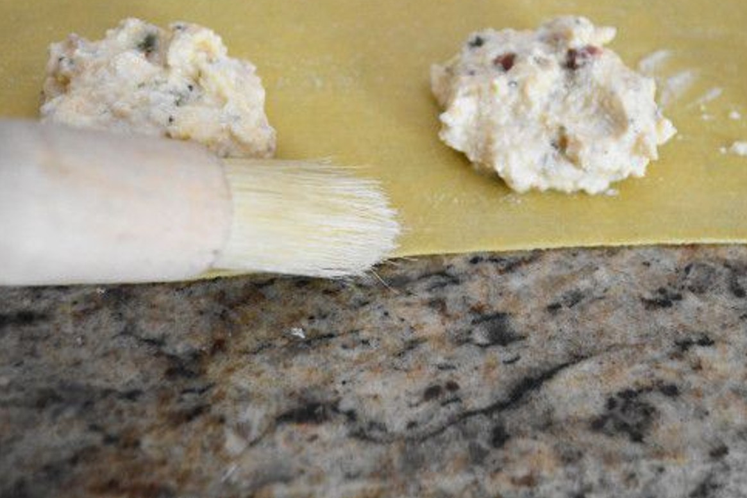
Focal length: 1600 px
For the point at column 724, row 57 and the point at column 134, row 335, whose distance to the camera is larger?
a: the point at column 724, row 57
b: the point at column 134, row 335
a: the point at column 724, row 57
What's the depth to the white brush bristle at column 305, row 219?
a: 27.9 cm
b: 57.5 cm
a: 27.9 cm
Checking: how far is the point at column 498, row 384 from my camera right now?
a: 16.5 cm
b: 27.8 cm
b: 27.8 cm
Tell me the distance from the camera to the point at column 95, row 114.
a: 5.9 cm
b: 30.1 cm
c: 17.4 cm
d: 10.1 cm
b: 30.1 cm
